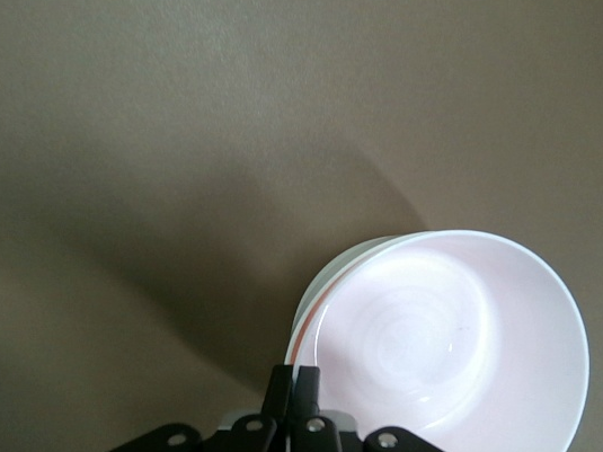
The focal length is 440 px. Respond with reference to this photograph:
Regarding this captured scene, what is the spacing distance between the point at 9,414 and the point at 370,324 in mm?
159

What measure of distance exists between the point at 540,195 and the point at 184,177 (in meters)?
0.174

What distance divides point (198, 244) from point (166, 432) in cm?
9.1

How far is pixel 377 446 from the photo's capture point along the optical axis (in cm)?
10.6

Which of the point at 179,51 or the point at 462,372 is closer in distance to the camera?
the point at 179,51

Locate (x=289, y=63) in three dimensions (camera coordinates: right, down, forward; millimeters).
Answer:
(-5, -67, 181)

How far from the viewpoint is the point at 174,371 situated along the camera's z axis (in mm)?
201

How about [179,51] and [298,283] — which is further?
[298,283]

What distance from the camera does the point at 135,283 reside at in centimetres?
19.0

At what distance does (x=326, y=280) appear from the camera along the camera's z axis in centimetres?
18.9

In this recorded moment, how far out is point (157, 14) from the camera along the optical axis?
0.551 ft

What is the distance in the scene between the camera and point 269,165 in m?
0.188

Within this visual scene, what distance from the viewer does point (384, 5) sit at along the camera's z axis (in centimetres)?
18.3

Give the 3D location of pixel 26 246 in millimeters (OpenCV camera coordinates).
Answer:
(-109, 8, 178)

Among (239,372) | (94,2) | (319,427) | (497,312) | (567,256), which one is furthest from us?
(567,256)

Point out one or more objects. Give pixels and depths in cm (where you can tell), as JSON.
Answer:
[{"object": "pink bowl", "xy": [453, 346], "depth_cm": 19.5}, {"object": "white bowl", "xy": [335, 273]}]

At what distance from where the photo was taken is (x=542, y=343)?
17.0 centimetres

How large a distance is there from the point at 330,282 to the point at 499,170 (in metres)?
0.108
